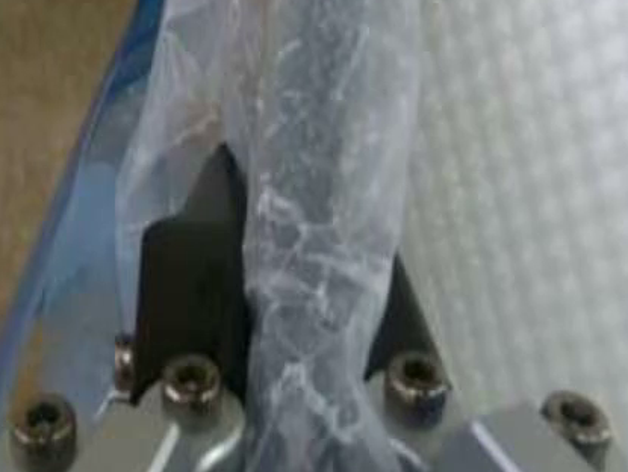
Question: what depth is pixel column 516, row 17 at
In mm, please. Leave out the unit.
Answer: 185

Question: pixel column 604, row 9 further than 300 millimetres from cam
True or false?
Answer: false

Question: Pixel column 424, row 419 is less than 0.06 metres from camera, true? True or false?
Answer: false

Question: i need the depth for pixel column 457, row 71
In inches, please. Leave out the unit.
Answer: 7.5

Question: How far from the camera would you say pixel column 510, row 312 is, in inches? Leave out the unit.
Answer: 7.5

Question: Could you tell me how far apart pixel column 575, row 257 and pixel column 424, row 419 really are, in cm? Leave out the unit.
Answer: 9.5

